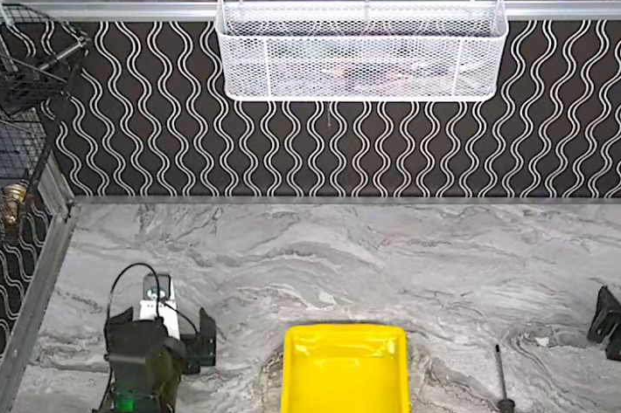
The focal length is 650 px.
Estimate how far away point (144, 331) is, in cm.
72.2
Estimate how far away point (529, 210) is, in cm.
122.2
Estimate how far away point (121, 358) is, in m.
0.686
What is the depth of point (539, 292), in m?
1.103
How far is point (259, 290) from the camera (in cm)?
110.1
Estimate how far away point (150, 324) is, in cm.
73.3
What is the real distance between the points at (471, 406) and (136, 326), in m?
0.508
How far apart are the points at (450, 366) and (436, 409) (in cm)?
7.7
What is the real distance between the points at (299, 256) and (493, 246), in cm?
34.6
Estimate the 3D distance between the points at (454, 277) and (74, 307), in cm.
64.2
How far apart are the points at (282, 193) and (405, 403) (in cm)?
53.4
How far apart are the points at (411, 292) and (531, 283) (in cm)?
20.8
